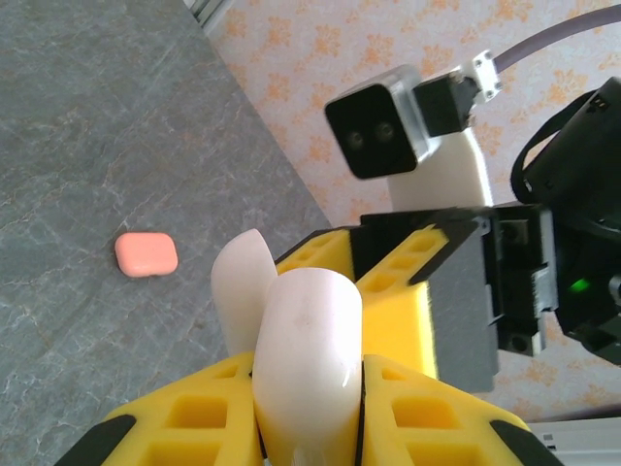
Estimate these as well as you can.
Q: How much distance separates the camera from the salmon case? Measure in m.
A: The camera is 0.368 m from the salmon case.
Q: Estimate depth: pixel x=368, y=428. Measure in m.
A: About 0.060 m from the camera.
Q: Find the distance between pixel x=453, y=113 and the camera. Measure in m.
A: 0.154 m, roughly.
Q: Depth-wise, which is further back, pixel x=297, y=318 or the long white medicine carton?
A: I can't answer that: there isn't a long white medicine carton in the photo.
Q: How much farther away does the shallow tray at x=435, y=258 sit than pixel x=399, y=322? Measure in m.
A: I don't see the shallow tray anywhere in the frame.
